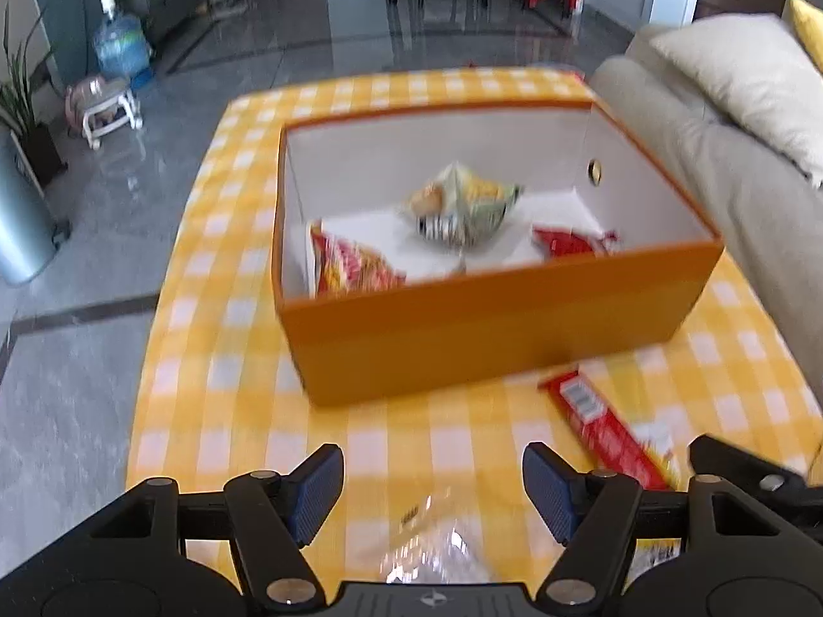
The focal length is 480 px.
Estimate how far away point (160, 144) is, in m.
1.362
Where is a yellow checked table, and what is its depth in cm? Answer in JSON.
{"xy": [227, 374], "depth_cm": 34.0}
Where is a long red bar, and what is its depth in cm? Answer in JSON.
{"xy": [603, 425], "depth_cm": 29.3}
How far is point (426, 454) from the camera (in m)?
0.311
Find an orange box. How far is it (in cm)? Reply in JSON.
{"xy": [495, 329], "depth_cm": 29.1}
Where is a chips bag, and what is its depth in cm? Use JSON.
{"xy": [463, 208], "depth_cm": 36.8}
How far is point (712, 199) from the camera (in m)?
0.611
